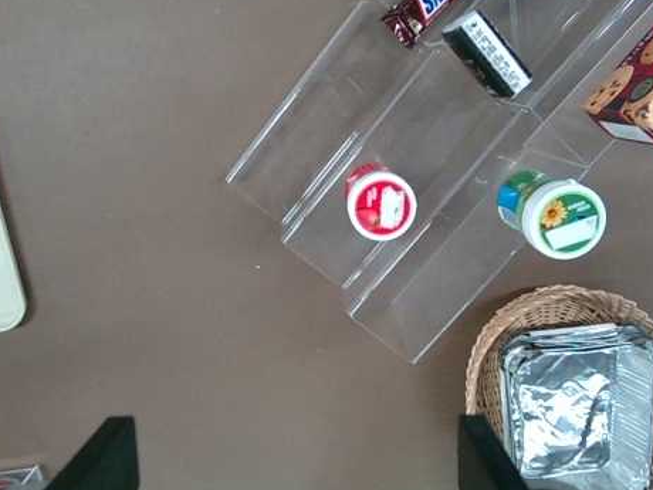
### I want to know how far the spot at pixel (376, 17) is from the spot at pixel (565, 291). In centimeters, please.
35.0 cm

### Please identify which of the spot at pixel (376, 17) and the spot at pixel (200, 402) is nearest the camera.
the spot at pixel (376, 17)

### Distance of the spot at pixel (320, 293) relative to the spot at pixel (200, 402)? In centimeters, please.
19.5 cm

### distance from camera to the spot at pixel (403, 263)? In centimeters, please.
61.9 cm

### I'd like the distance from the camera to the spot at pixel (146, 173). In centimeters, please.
59.5 cm

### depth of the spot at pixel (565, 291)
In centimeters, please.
60.6 cm

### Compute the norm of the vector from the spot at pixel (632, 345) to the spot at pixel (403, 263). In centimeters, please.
25.0 cm

